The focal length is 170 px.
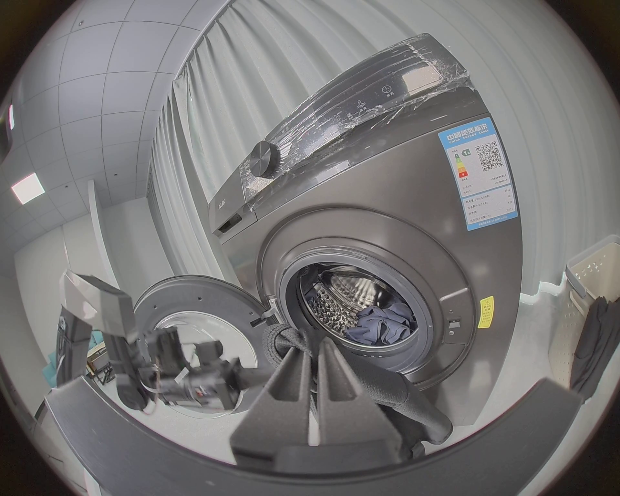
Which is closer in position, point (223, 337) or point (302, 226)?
point (302, 226)

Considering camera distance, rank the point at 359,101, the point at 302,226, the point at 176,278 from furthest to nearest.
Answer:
the point at 176,278 → the point at 302,226 → the point at 359,101

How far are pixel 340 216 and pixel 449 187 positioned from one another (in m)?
0.141

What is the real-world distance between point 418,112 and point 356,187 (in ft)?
0.359

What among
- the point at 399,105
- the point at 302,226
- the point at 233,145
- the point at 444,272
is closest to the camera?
the point at 399,105

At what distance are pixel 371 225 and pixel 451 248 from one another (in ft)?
0.340

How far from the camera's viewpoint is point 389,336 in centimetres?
36.7

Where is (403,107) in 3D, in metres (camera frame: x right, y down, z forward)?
(0.095, -0.144, 0.126)

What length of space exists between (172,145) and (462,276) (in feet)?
7.968

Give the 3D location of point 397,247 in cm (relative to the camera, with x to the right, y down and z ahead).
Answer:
(11.5, 0.0, 20.4)

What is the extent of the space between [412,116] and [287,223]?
23.5 centimetres

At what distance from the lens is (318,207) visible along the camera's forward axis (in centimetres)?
23.6

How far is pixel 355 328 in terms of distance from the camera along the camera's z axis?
1.470 feet

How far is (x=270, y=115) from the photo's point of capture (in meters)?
0.789

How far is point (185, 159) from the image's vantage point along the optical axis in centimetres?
132.9

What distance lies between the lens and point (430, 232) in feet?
0.552

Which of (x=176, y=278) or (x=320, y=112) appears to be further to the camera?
(x=176, y=278)

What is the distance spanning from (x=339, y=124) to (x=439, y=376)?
44.6cm

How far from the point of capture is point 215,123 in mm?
1008

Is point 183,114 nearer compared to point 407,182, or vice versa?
point 407,182

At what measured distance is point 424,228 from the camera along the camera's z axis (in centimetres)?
17.0

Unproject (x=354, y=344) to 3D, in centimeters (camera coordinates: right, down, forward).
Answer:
(12.1, 26.2, 40.9)

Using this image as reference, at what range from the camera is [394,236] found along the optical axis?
0.660ft
